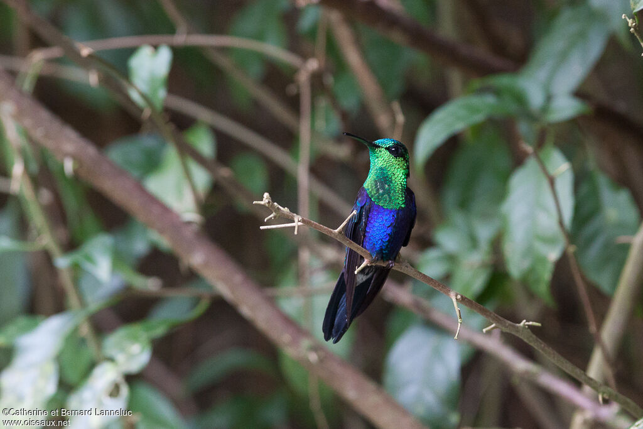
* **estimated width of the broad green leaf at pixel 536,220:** 3.5 cm.
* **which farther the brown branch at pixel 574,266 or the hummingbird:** The brown branch.
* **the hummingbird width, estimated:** 2.4 cm.
